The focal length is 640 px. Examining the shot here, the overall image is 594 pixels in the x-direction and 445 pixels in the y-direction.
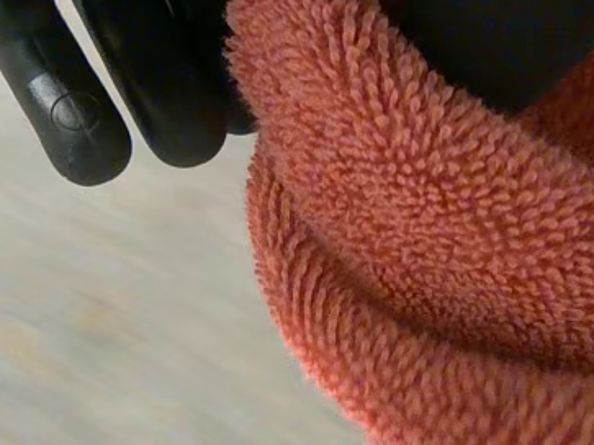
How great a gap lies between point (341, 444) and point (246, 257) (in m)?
0.155

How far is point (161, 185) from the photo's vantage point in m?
0.502

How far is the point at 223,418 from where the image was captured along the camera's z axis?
489 mm

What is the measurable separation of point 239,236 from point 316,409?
0.142m

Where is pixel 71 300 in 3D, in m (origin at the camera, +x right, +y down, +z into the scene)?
(-0.172, 0.059, 0.486)

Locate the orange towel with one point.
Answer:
(503, 306)

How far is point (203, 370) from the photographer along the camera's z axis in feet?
1.611

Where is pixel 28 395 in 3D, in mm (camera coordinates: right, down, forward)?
(-199, 128, 476)

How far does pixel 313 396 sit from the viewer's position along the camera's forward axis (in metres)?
0.496

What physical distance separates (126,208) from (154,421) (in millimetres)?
160

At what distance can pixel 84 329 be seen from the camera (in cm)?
48.5

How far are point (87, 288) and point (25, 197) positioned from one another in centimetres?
8.8

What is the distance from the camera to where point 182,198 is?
1.650 ft

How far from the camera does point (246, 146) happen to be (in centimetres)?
51.4

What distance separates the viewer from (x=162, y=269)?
496mm
